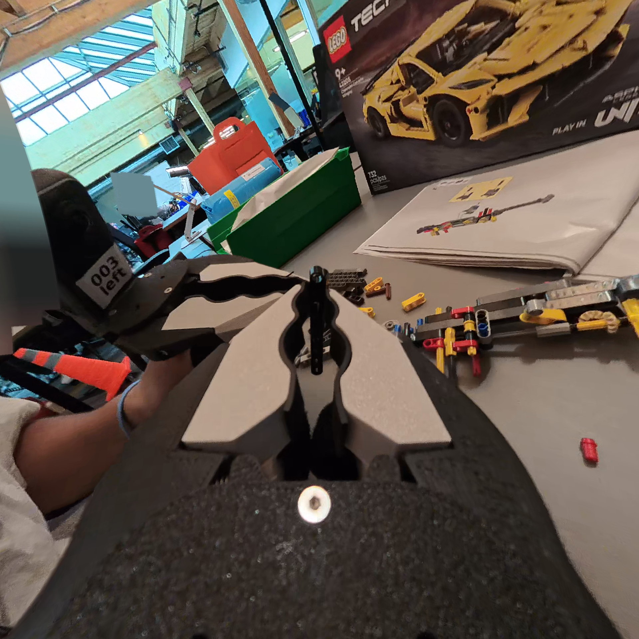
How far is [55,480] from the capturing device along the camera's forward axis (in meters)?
0.30

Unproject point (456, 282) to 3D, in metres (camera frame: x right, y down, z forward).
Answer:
(0.134, -0.036, 0.262)

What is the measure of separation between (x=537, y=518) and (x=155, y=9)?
758.2cm

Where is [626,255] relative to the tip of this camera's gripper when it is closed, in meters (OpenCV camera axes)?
(0.221, -0.031, 0.040)

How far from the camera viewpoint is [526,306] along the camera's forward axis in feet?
0.56

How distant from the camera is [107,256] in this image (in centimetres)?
18.6

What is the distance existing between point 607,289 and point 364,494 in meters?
0.20

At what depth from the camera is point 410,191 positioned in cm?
47.0

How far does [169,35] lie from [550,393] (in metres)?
7.64

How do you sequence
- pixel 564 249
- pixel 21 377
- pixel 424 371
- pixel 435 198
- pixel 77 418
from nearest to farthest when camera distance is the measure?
1. pixel 424 371
2. pixel 564 249
3. pixel 77 418
4. pixel 435 198
5. pixel 21 377

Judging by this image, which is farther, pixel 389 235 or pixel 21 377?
pixel 21 377

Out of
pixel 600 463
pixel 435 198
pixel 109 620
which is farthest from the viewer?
pixel 435 198

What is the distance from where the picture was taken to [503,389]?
6.79 inches

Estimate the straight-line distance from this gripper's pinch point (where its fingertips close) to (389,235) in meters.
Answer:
0.28

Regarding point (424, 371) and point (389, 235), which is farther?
point (389, 235)

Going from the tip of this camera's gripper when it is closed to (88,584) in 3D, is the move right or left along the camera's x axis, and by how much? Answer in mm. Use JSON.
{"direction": "left", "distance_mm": 34}

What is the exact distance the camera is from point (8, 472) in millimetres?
240

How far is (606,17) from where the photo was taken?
10.30 inches

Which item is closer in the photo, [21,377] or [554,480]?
[554,480]

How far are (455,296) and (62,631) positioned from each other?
27.5cm

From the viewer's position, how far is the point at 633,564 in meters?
0.10

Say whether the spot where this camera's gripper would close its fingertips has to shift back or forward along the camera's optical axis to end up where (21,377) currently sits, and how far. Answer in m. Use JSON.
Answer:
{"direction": "forward", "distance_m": 0.375}

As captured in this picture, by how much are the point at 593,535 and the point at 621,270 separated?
0.569ft

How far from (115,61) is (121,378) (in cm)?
616.8

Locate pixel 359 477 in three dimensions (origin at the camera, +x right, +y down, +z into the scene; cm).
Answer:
(2.7, 10.4, 17.7)

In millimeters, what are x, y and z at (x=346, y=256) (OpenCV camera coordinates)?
(42, -97, 412)

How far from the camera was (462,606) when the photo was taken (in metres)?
0.04
